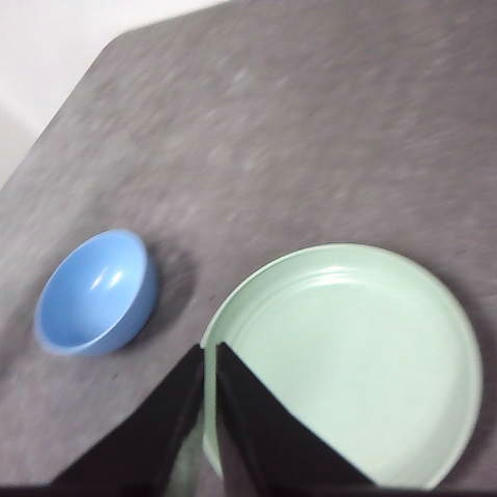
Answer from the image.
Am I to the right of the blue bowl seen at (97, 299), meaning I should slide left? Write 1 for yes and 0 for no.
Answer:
1
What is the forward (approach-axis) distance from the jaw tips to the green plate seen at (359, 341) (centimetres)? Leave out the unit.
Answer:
19.2
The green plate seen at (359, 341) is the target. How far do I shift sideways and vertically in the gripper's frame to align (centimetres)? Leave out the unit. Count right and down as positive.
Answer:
[+11.1, +11.7]
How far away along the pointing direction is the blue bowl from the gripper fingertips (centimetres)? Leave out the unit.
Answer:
35.0
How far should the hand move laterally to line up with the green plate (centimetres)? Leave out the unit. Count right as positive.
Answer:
+11.1
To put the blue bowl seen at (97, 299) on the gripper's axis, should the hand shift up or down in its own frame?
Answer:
down
